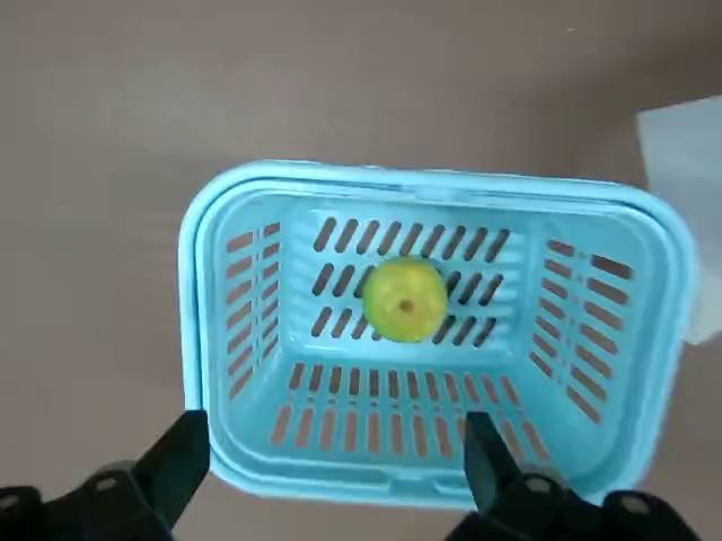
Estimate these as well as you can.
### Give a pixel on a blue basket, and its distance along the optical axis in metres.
(439, 177), 0.26 metres

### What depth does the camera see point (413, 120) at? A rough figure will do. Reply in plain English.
I'd estimate 0.42 metres.

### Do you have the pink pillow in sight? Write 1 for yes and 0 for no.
0

